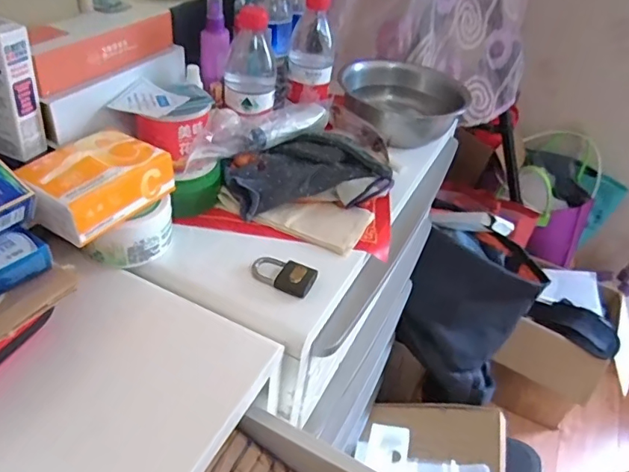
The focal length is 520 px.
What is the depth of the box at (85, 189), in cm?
49.8
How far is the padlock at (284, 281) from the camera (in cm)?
55.0
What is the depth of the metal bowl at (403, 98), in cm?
82.8
